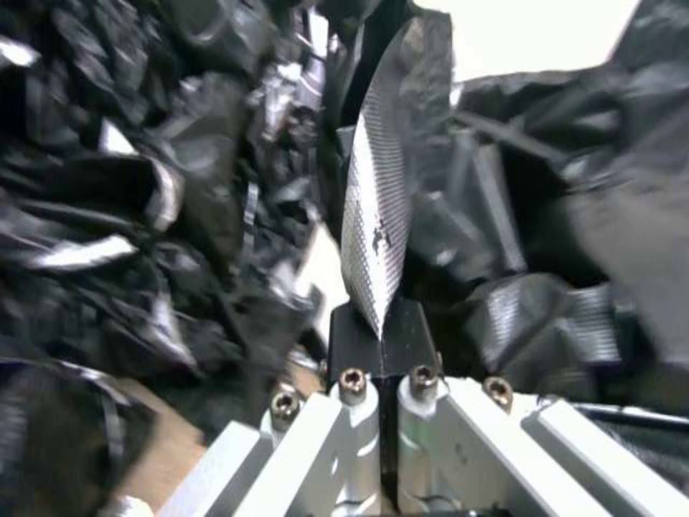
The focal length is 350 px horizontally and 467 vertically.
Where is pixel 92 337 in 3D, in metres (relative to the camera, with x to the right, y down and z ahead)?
(-0.331, 0.077, 0.457)

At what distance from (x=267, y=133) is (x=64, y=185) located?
38.4 cm

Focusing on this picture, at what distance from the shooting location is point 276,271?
767 mm

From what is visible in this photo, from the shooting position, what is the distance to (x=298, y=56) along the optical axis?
0.769 meters

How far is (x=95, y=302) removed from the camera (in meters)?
0.461

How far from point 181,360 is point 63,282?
0.536 ft

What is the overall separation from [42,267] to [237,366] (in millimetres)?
270

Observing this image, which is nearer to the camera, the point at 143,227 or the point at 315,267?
the point at 143,227

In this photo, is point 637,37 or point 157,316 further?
point 157,316

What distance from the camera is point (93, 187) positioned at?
47.7 centimetres

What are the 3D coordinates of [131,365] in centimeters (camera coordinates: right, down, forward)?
(-28.9, 10.8, 47.2)

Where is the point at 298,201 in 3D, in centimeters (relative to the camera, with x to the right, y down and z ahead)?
(-10.7, -10.3, 82.5)

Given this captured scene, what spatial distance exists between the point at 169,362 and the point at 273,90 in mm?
472

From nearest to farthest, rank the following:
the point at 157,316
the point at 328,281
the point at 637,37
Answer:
1. the point at 637,37
2. the point at 157,316
3. the point at 328,281

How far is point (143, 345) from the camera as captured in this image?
1.566 ft

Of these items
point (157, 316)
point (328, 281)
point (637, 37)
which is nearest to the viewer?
point (637, 37)

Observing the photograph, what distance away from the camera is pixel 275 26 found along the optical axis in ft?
2.371

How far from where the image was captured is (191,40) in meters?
0.629

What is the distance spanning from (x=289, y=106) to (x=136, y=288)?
0.441m

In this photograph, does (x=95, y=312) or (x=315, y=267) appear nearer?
(x=95, y=312)

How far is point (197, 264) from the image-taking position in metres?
0.564

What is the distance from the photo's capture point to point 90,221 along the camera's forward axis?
18.32 inches

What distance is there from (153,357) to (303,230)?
1.340 feet
